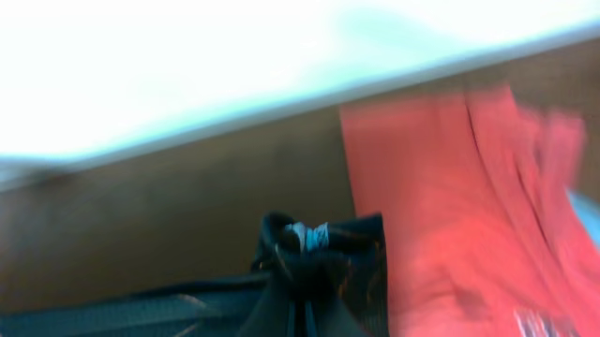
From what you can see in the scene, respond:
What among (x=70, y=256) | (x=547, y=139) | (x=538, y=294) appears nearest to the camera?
(x=538, y=294)

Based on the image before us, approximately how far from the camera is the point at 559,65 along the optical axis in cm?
45.4

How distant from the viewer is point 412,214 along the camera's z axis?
16.27 inches

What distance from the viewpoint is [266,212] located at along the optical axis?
471 mm

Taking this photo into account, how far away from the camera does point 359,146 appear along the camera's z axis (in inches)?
18.53

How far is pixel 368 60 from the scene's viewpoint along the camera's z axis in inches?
16.85

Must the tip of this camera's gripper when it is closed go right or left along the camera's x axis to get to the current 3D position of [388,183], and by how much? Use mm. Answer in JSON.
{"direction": "right", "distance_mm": 132}

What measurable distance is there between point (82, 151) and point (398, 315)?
557 millimetres

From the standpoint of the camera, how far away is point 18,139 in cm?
46.7

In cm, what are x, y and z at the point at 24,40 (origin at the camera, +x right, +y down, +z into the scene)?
(-30.2, -14.0, 33.5)

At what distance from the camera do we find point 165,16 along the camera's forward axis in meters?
0.33

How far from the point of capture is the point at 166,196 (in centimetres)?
52.5

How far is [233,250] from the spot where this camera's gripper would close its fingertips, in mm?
387

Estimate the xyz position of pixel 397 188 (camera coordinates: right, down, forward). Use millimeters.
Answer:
(143, 31, 433)

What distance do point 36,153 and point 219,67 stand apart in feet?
1.20

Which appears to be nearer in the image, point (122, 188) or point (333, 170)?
point (333, 170)

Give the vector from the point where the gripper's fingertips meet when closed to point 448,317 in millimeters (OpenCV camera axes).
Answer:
(178, 143, 260)

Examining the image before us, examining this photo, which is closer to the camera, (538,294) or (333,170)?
(538,294)

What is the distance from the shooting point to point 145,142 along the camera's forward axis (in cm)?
52.7

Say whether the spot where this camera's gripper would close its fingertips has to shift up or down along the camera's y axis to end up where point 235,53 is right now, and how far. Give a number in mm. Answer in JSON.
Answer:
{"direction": "up", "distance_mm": 179}

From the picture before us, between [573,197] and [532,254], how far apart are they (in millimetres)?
87

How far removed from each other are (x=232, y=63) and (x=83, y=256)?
0.42 meters

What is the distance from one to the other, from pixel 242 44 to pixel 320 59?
0.11 metres

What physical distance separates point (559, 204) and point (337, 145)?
0.958 ft

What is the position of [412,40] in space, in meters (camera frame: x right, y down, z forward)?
(0.155, -0.171, 0.409)

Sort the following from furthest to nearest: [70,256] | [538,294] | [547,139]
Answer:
[70,256] → [547,139] → [538,294]

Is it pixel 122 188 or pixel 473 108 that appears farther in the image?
pixel 122 188
